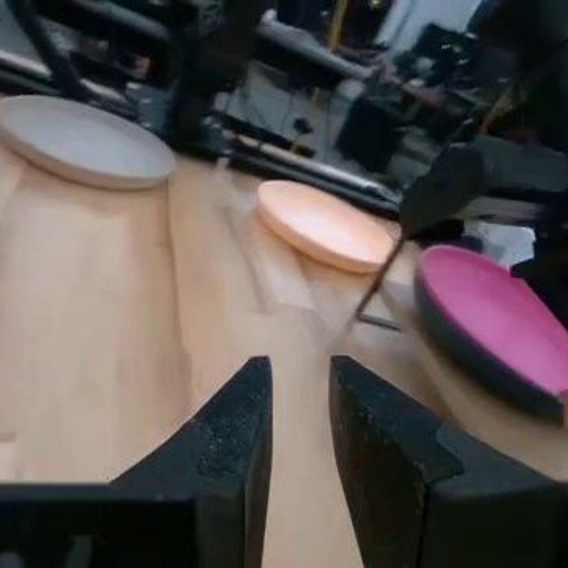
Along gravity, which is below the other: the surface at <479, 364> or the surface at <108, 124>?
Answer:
The surface at <108, 124>.
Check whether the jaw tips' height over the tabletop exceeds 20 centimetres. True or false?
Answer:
False.
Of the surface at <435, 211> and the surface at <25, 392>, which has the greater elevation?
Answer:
The surface at <435, 211>.
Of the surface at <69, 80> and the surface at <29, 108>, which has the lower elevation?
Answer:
The surface at <29, 108>.
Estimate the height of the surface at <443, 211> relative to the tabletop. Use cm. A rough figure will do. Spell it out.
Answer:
Eighteen centimetres.
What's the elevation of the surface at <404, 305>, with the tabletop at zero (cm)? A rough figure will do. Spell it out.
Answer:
Five centimetres.
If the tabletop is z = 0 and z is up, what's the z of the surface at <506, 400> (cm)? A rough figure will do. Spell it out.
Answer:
Five centimetres.
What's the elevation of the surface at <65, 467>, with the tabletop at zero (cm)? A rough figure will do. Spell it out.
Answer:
Zero centimetres.
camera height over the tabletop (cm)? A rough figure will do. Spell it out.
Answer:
Twenty-two centimetres.
